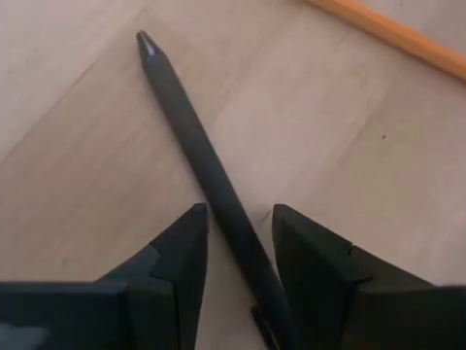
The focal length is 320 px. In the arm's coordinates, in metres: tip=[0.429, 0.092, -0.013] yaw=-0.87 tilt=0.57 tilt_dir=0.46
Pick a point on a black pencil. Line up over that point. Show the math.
Black pencil: pixel (230, 214)
Going straight down, the gripper lands at: (239, 227)
Offset right in the picture ≈ -0.005 m
Offset up in the picture ≈ 0.004 m
Picture right, in the arm's axes = (cos(yaw), sin(yaw)) = (cos(-0.87), sin(-0.87)) = (0.645, -0.764)
Picture up, in the arm's axes = (-sin(yaw), cos(yaw)) = (0.764, 0.645)
Move = offset right × picture right + offset up × picture up = -0.005 × (0.645, -0.764) + 0.004 × (0.764, 0.645) = (0.000, 0.006) m
New position = tip + move = (0.429, 0.092) + (0.000, 0.006) = (0.429, 0.098) m
Length of the move = √(0.000² + 0.006²) = 0.006 m
Lined up before moving (within 0.02 m)? 0.006 < 0.02, so yes
